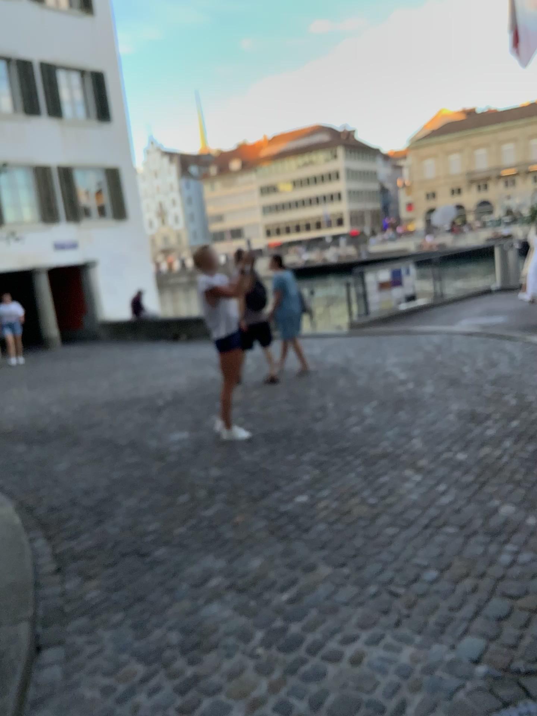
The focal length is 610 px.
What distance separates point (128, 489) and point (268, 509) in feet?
3.96

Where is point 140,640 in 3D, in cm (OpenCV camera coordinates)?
(-52, 119, 249)

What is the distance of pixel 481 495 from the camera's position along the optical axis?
356 cm

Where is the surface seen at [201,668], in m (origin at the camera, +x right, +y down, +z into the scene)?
(-0.24, 1.18, 2.25)

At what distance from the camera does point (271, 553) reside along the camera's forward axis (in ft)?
10.2

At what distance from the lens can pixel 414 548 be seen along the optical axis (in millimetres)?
2992

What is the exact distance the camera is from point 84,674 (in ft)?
7.63

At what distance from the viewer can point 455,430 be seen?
4812mm

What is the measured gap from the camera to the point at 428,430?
4.89 meters

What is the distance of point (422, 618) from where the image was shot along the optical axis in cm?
240

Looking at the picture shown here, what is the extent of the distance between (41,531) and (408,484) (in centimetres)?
233

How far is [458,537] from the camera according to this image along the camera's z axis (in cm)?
306

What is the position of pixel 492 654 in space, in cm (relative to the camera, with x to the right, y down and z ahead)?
(80, 108, 214)

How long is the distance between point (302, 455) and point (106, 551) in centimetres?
175

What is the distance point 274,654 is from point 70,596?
1.20m

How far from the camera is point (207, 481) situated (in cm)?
436
